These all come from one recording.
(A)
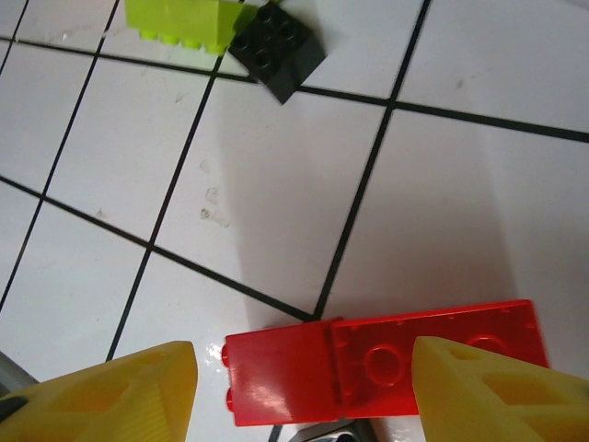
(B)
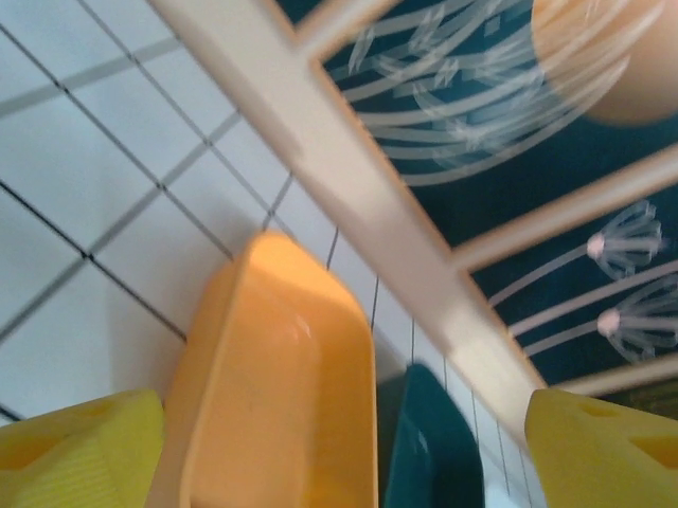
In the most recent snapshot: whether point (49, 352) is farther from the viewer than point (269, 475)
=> Nope
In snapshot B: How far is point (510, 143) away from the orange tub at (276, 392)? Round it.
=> Roughly 15 inches
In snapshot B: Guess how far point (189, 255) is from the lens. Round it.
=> Roughly 14 inches
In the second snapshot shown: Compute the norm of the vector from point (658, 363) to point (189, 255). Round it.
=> Roughly 29 inches
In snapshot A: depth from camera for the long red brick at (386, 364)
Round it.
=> Roughly 5 inches
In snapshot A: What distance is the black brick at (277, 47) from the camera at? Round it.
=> Roughly 6 inches
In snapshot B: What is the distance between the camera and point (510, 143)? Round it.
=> Roughly 19 inches
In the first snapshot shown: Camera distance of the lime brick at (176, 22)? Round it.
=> Roughly 7 inches
